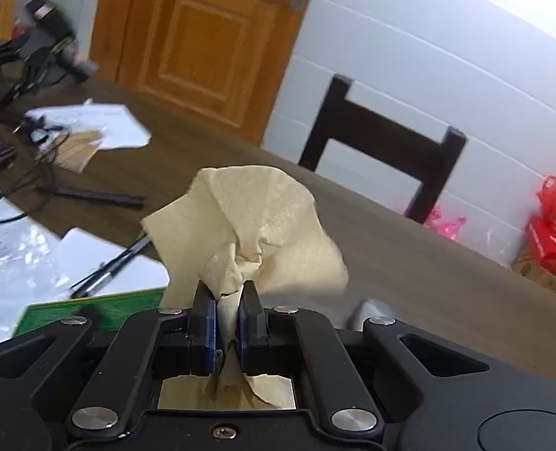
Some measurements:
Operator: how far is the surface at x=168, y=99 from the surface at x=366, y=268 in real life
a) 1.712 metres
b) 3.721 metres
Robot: a
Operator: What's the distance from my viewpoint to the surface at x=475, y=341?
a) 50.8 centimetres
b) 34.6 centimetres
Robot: a
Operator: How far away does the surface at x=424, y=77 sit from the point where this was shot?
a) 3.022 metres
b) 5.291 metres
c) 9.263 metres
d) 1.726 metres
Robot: d
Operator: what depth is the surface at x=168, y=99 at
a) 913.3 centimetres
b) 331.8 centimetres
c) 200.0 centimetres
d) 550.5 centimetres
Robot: c
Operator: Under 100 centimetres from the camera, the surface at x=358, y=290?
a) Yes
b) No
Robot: a
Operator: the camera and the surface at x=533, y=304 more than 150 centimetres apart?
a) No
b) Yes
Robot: a
